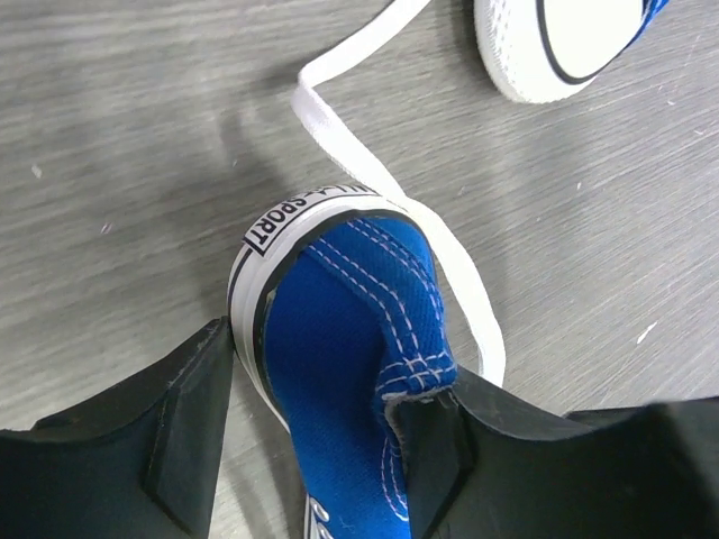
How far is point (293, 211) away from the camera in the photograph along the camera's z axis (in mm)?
137

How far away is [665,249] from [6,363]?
0.40 m

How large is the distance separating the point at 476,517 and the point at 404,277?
0.202 feet

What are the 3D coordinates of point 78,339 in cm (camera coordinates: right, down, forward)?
(-9.2, 2.3, 15.1)

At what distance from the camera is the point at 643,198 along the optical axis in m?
0.33

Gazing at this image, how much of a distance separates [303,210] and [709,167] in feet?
1.20

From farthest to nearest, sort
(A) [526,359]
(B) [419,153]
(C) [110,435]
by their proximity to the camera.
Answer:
(A) [526,359] > (B) [419,153] > (C) [110,435]

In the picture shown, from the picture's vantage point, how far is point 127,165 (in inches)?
5.79

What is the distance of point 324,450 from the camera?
0.12m

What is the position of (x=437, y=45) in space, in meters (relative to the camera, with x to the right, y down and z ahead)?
(0.032, -0.093, 0.205)

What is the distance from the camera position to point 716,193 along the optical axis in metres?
0.39

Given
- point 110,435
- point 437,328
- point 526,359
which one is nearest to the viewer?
point 110,435

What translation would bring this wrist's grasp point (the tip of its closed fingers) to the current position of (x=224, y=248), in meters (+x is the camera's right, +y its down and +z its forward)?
(-0.033, -0.026, 0.025)

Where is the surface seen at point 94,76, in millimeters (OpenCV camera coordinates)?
(-78, -57, 136)

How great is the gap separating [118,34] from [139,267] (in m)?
0.07

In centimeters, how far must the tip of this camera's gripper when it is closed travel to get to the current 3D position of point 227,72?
8.9

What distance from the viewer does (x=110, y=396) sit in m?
0.08

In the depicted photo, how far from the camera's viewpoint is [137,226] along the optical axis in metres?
0.15

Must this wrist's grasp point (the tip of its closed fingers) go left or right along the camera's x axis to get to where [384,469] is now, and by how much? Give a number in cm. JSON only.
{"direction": "right", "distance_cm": 2.2}

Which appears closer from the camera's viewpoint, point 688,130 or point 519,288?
point 519,288

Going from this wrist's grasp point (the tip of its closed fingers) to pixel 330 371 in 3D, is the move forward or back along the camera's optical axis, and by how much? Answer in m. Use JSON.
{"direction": "back", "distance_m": 0.031}

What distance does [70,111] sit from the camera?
0.13m

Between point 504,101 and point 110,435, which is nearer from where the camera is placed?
point 110,435

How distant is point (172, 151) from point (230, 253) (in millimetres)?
41

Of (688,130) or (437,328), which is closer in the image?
(437,328)

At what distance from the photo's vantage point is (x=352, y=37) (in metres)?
0.18

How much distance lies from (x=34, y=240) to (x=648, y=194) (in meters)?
0.35
